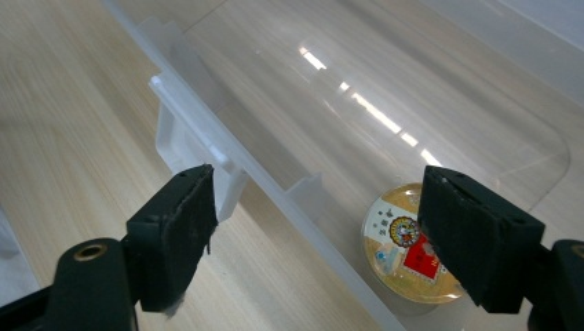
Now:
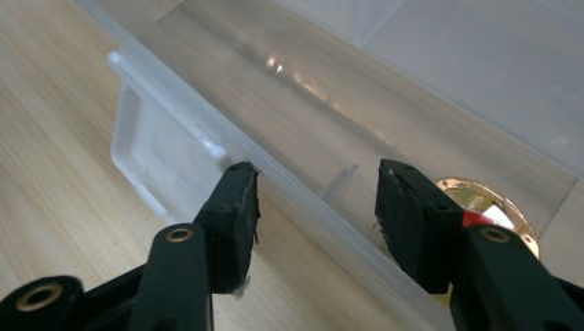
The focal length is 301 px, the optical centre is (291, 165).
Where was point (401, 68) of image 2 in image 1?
[401, 78]
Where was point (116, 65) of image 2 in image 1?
[156, 87]
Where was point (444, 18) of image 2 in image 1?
[448, 31]
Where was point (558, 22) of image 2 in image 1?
[561, 40]
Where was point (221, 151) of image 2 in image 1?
[224, 157]
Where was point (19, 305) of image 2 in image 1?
on the gripper
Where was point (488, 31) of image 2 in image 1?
[489, 45]
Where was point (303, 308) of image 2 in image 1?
[291, 277]
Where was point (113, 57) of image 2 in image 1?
[154, 80]
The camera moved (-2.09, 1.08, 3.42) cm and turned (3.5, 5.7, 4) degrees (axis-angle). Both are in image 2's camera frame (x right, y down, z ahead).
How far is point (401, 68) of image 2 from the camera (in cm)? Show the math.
Match in image 1: (401, 78)
Lens distortion: small
Without the rotation = (401, 78) rotated by (-3.5, -5.7, -4) degrees = (361, 94)
Parallax in x = 361 - 401 = -40 px
Pixels from centre = 361 - 291 = 70 px
Depth = (focal length · move right - pixels from centre · move ahead) / parallax = (301 · (-2.09) - 70 · 3.42) / (-40) = (-629.09 - 239.4) / (-40) = -868.49 / (-40) = 21.7 cm
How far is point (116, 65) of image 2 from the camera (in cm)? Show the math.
Match in image 1: (156, 87)
Lens distortion: small
Without the rotation = (156, 87) rotated by (-3.5, -5.7, -4) degrees = (116, 114)
Parallax in y = 114 - 65 = 49 px
Pixels from centre = 114 - 165 = -51 px
Depth = (focal length · move down - pixels from centre · move ahead) / parallax = (301 · 1.08 - (-51) · 3.42) / 49 = (325.08 - (-174.42)) / 49 = 499.5 / 49 = 10.2 cm
